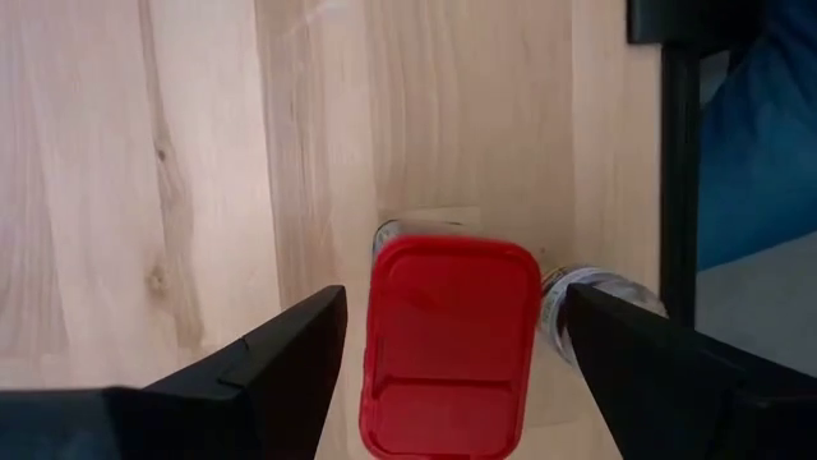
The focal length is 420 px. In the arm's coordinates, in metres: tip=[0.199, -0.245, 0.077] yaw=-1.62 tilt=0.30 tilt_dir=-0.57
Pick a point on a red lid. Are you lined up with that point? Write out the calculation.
Red lid: at (455, 294)
Where the gripper would land: (448, 304)
Error right in the picture ≈ 0.002 m
Error up in the picture ≈ 0.003 m
Picture right, in the arm's axes = (cos(yaw), sin(yaw)) = (cos(-1.62), sin(-1.62)) = (-0.049, -0.999)
Picture up, in the arm's axes = (-sin(yaw), cos(yaw)) = (0.999, -0.049)
Move = error right × picture right + error up × picture up = 0.002 × (-0.049, -0.999) + 0.003 × (0.999, -0.049) = (0.003, -0.002) m
Goal = tip + move = (0.199, -0.245) + (0.003, -0.002) = (0.202, -0.247) m
Distance to move = √(0.003² + (-0.002)²) = 0.004 m
Lined up (within 0.02 m)? 0.004 < 0.02, so yes
